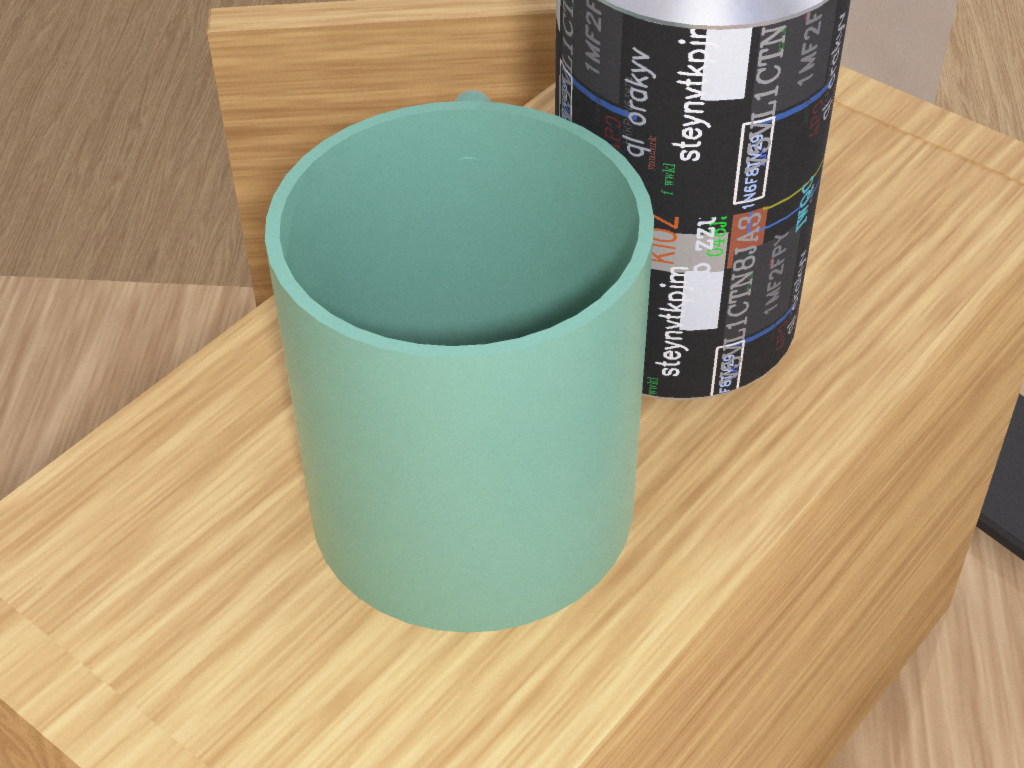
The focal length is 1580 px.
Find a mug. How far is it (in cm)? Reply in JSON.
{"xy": [465, 432], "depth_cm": 31.4}
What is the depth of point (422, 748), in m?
0.344
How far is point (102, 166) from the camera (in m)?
2.139
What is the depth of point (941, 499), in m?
0.515
